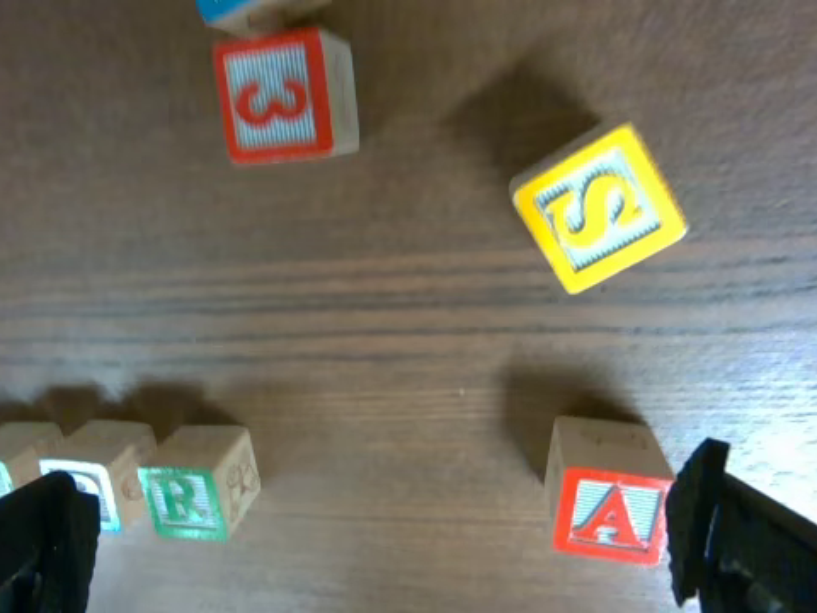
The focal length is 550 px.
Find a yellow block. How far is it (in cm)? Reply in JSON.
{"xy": [594, 205], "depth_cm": 13.2}
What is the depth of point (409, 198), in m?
0.173
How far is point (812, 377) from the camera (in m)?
0.161
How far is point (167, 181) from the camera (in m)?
0.190
